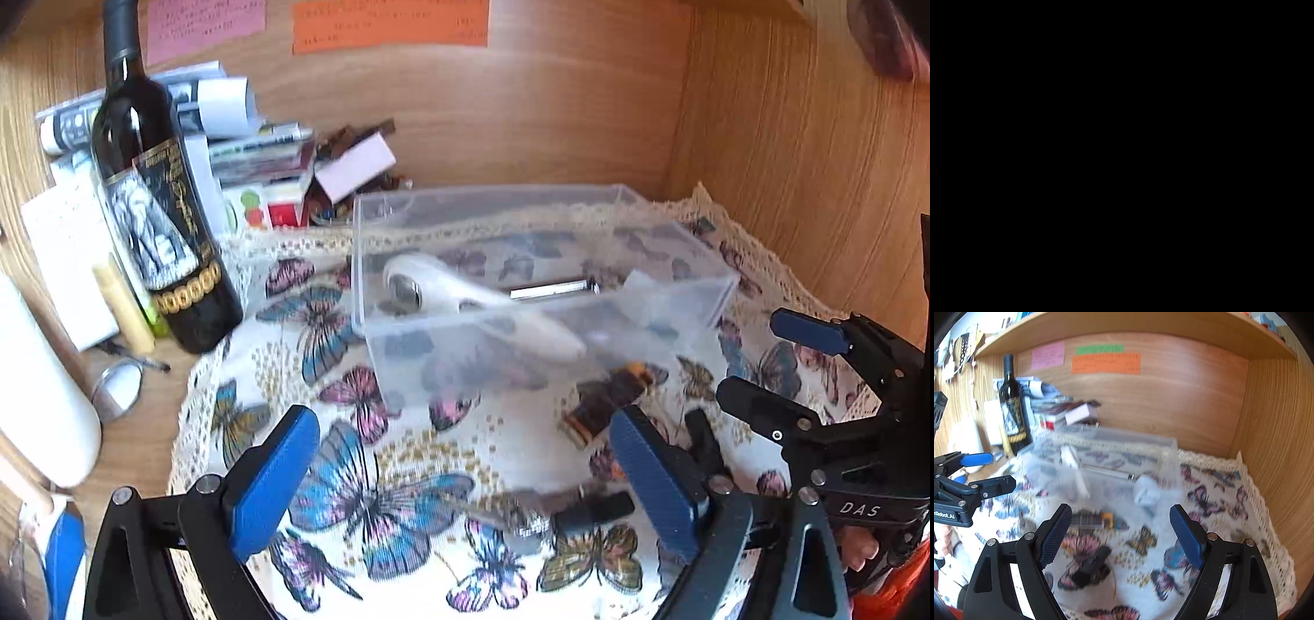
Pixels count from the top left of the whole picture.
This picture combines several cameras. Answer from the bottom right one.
(1) farther from camera: the dark wine bottle at pixel <1013, 409> than the spot at <1159, 494>? (Y/N)
Solution: Y
(2) Measure the dark wine bottle at pixel <1013, 409> to the spot at <1027, 448>, straight line. A rough figure will do.
Solution: 6 in
(3) At what distance from the camera does the spot at <1027, 448> appear? A rough figure will do.
Solution: 9 in
(4) So how far is the spot at <1096, 423> from the spot at <1055, 493>? A rough figure will do.
Solution: 9 in
(5) Depth ordering question: the spot at <1096, 423> in front of the spot at <1033, 476> relative to the camera? (Y/N)
Solution: N
(6) How much distance lies between the spot at <1164, 448> and the spot at <1033, 476>, point to point? A rough figure will do.
Solution: 12 in
